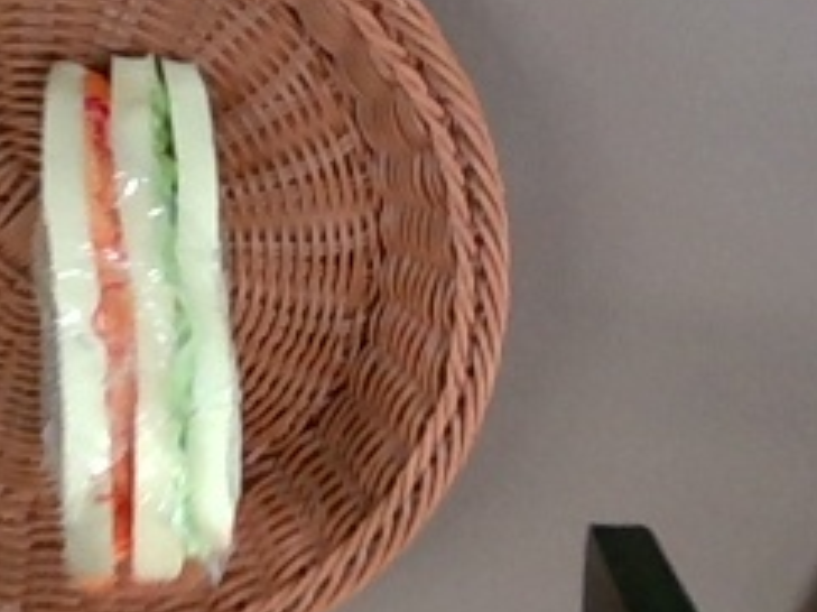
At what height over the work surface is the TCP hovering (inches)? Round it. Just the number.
11
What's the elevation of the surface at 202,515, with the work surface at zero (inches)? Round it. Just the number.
5
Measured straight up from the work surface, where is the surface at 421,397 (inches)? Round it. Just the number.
2
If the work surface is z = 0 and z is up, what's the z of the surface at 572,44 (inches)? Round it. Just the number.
0
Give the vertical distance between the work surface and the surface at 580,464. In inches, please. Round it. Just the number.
0
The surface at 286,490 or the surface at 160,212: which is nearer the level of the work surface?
surface at 286,490
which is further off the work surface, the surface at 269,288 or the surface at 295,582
surface at 295,582
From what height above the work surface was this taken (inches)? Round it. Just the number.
16
